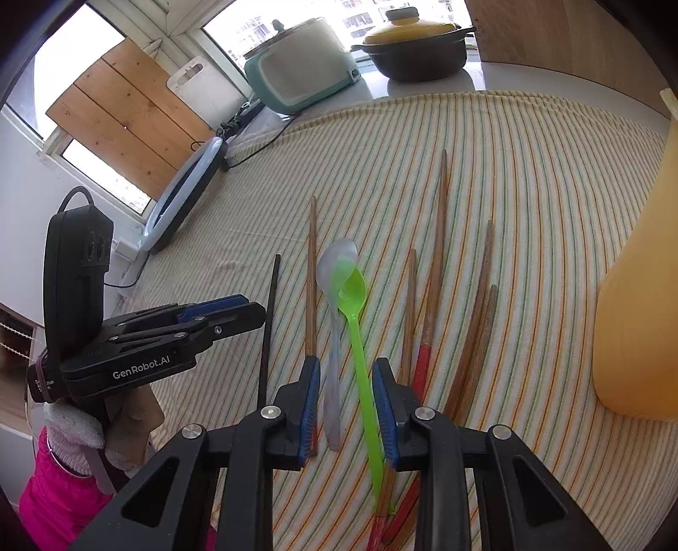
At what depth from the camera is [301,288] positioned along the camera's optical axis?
8.06 inches

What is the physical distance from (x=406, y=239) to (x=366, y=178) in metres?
0.08

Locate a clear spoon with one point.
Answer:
(333, 382)

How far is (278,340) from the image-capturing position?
0.20 metres

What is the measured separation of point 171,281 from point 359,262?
0.28 metres

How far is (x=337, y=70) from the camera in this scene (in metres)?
0.31

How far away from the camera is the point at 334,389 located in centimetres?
16.1

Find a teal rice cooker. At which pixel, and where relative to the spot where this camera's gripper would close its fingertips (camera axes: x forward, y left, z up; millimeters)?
(301,72), offset (170, 64, 389)

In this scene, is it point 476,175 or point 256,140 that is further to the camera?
point 256,140

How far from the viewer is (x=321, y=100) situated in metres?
0.36

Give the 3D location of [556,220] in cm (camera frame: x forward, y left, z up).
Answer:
(13.3, -15.3, 5.3)

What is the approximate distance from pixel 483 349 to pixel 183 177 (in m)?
0.61

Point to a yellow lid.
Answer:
(411, 30)

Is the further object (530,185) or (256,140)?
(256,140)

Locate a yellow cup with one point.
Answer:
[636, 297]

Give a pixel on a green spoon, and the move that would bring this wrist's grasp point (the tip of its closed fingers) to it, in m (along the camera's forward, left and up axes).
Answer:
(360, 360), offset (0.028, -0.011, -0.004)

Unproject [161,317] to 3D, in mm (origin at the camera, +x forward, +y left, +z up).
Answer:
(166, 138, -18)

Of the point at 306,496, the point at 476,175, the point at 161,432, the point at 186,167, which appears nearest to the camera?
the point at 306,496

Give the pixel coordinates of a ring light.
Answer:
[187, 191]

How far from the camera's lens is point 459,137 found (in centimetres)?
19.6

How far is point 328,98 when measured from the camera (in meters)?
0.35

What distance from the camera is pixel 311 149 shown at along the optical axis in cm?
28.4

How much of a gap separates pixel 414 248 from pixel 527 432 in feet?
0.46
